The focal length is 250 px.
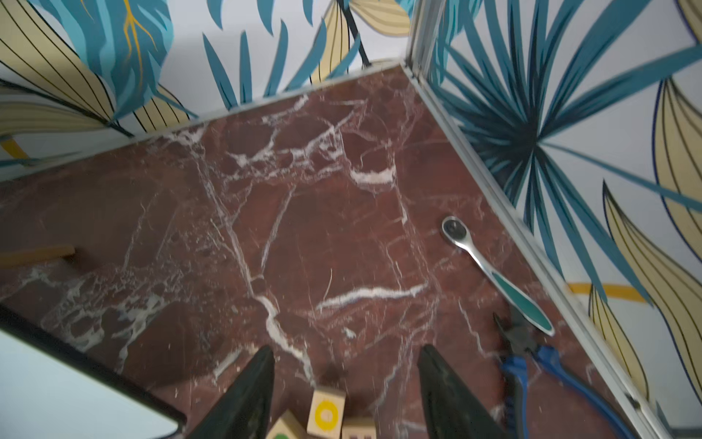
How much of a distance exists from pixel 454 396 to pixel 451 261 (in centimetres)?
25.1

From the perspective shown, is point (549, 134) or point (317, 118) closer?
point (549, 134)

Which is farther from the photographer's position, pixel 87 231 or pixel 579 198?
pixel 87 231

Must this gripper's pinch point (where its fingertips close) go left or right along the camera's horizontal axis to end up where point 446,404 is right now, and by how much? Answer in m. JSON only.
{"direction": "right", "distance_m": 0.028}

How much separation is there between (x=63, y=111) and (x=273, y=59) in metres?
0.317

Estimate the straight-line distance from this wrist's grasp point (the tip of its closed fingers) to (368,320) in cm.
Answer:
19.2

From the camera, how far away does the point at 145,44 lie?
33.7 centimetres

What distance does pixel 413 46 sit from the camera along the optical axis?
0.458 meters

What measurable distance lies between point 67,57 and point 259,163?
0.881 ft

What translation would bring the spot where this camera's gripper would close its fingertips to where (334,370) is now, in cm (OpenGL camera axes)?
(-1.2, -10.0, -16.3)

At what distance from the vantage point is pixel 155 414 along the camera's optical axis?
16.8cm

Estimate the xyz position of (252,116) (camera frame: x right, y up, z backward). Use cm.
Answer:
(-15.3, 15.3, -40.8)

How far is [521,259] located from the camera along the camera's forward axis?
296 millimetres

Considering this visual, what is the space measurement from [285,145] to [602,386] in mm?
455

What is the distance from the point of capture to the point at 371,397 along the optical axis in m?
0.248

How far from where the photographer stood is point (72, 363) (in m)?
0.126

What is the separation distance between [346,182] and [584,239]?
11.48 inches

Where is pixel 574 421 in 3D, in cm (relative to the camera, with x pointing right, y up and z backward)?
(21.7, -18.1, -23.3)

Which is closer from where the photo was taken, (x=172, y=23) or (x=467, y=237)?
(x=467, y=237)

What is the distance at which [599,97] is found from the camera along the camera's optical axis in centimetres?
23.1

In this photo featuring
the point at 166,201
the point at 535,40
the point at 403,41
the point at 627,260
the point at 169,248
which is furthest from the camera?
the point at 403,41

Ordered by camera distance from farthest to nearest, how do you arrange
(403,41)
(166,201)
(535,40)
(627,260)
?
(403,41)
(166,201)
(535,40)
(627,260)

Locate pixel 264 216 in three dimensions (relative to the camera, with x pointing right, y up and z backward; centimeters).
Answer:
(-11.0, 0.0, -33.4)

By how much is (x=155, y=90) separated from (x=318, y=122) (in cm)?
25.6

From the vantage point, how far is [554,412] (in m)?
0.236

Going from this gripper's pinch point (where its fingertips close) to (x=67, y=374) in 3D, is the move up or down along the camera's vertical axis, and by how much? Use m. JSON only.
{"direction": "down", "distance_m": 0.026}

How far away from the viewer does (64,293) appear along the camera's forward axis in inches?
11.88
